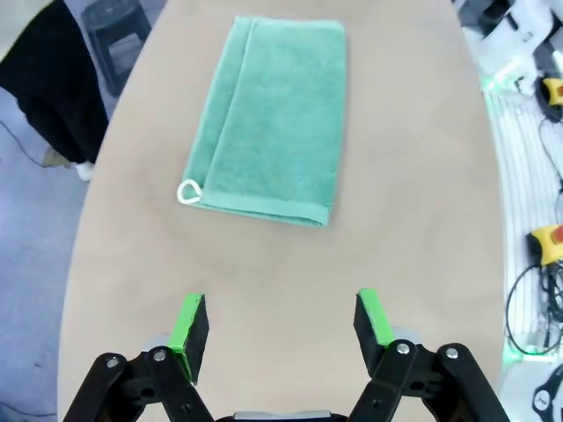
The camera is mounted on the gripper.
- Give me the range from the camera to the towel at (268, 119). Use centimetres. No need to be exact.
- 42 centimetres
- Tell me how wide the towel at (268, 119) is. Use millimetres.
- 193 millimetres
